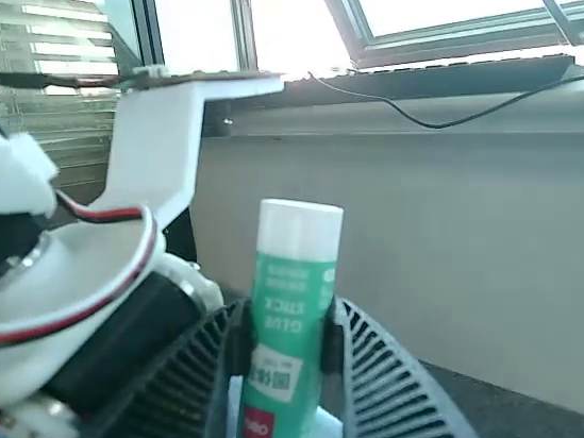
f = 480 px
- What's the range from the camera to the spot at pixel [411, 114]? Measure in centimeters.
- Around 43.8 cm.
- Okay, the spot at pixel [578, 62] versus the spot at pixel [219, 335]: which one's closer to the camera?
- It's the spot at pixel [219, 335].
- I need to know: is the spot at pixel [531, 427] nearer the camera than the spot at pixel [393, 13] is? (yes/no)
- Yes.
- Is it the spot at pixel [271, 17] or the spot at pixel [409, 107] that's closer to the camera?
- Pretty sure it's the spot at pixel [409, 107].
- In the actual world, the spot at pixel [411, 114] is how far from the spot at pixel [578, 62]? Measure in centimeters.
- About 13.7 cm, straight-line.
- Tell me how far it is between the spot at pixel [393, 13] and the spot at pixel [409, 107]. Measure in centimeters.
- Just about 49.6 cm.
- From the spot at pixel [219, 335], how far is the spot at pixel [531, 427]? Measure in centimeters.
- roughly 39.2 cm
